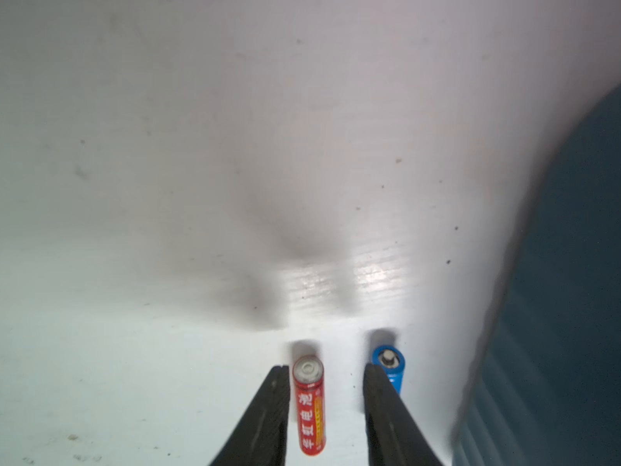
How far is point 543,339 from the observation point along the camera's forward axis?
7.9 centimetres

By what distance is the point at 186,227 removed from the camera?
8.8cm

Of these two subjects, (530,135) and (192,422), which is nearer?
(530,135)

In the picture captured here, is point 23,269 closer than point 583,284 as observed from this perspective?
No

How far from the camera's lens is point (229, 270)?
0.095 metres

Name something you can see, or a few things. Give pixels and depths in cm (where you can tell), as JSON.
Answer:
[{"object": "blue battery", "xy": [390, 365]}, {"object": "box wall", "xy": [606, 281], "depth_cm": 5.9}, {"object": "red battery", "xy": [309, 406], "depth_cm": 10.9}]

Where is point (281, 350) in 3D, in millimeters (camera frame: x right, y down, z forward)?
(-12, 47, 113)

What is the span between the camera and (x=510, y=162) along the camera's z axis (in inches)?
3.13

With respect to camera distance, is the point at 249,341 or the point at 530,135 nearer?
the point at 530,135

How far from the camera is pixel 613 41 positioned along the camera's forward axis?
0.066 m

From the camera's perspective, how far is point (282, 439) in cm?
8.7

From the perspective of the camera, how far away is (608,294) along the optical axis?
58 mm

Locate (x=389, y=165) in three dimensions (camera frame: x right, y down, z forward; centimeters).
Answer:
(2.5, -2.0, 7.9)

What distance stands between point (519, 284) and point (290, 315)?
0.087m

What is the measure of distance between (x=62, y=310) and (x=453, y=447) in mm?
206

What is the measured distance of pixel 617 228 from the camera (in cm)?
5.7
